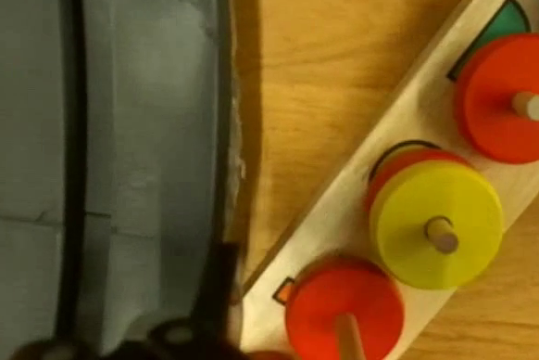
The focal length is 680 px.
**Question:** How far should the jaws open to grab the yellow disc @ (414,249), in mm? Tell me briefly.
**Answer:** The yellow disc @ (414,249) is roughly 36 millimeters across.

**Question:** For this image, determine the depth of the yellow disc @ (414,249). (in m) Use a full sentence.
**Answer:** The yellow disc @ (414,249) appears at a camera distance of 0.184 meters.

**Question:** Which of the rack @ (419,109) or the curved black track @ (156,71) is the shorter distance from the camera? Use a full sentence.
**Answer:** Of the two, the rack @ (419,109) and the curved black track @ (156,71), the one nearest the camera is the curved black track.

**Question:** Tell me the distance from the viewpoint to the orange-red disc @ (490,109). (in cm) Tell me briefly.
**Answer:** The orange-red disc @ (490,109) sits 18.1 centimeters from the camera.

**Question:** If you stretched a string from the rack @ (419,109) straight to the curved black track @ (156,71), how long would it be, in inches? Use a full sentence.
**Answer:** The vector from the rack @ (419,109) to the curved black track @ (156,71) has a length of 3.0 inches.

